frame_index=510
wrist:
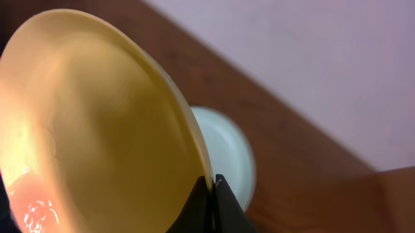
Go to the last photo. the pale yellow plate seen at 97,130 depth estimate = 0.134 m.
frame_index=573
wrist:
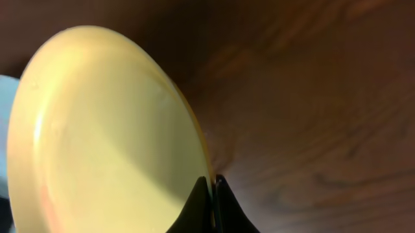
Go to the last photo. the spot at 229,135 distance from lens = 0.308 m.
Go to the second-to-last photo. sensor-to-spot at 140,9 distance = 0.428 m.
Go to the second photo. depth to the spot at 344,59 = 0.290 m.
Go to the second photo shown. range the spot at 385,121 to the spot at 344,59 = 0.101 m.
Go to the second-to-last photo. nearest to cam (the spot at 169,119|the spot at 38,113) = The spot at 169,119.
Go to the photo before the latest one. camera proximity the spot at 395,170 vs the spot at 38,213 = The spot at 38,213.
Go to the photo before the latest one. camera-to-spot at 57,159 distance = 0.147 m.
